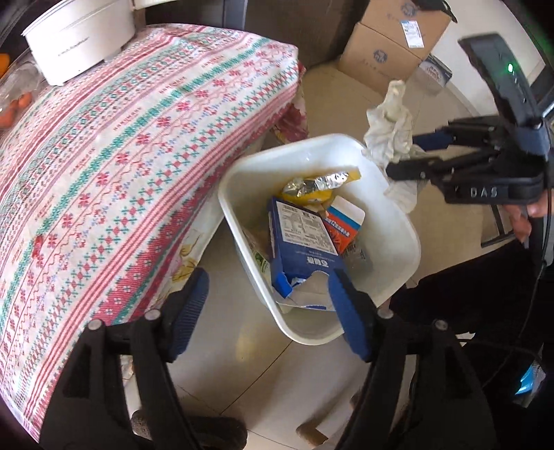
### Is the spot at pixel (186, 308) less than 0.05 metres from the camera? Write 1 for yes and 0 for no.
0

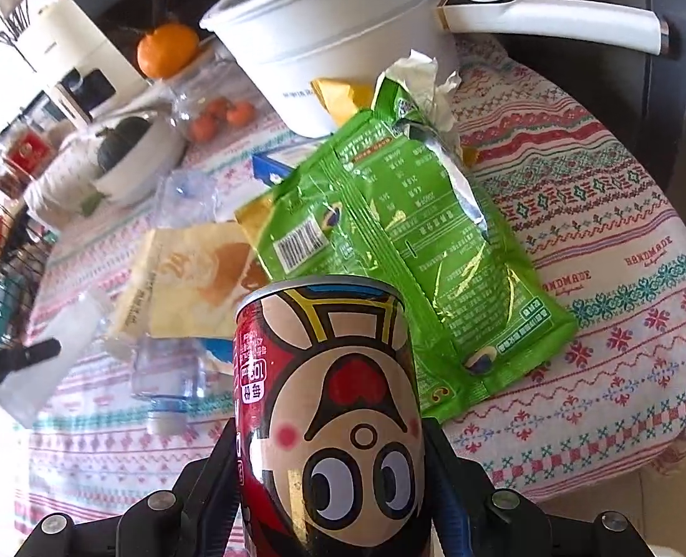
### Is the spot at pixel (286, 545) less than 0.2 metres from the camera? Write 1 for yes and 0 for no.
1

